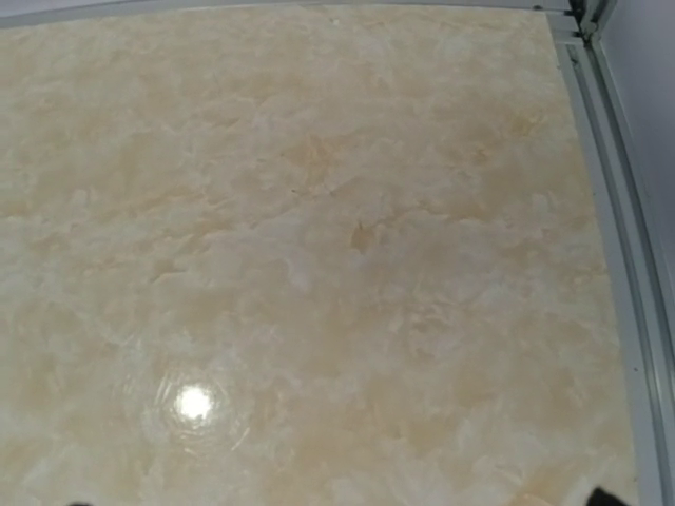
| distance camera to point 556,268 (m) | 0.362 |
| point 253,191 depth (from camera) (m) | 0.390 |
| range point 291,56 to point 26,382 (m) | 0.328 |
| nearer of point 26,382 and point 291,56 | point 26,382 |
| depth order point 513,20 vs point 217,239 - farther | point 513,20 |
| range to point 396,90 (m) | 0.425 |
